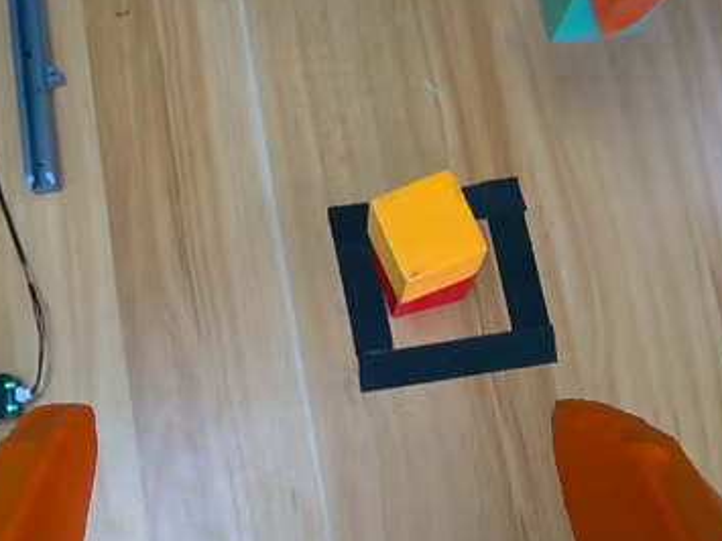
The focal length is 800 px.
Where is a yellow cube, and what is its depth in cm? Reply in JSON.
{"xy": [424, 230], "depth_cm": 34.2}
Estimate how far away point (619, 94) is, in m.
0.43
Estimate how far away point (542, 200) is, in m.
0.42
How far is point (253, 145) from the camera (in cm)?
43.8
